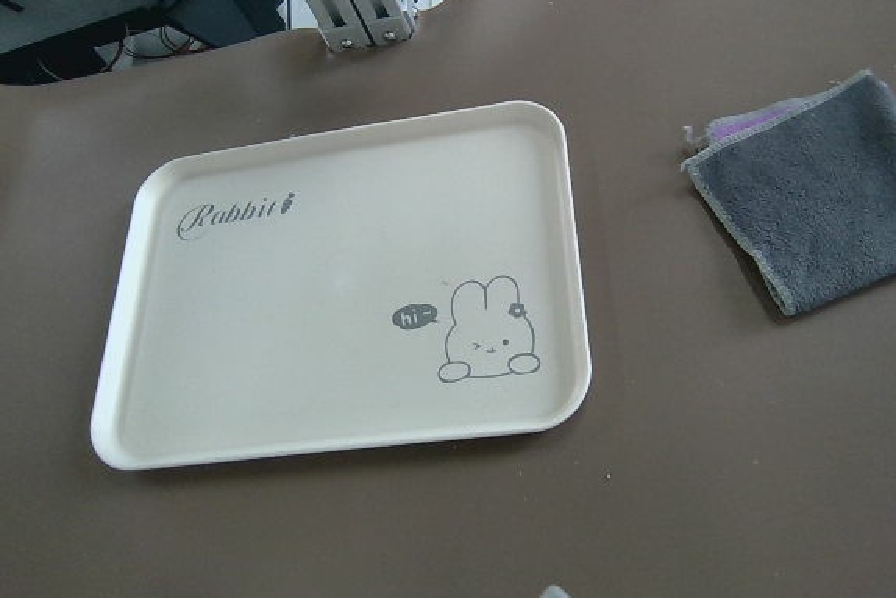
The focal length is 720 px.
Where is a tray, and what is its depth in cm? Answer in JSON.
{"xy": [355, 288], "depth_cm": 45.8}
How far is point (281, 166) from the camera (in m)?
0.511
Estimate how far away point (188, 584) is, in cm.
40.1
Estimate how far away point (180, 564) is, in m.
0.406
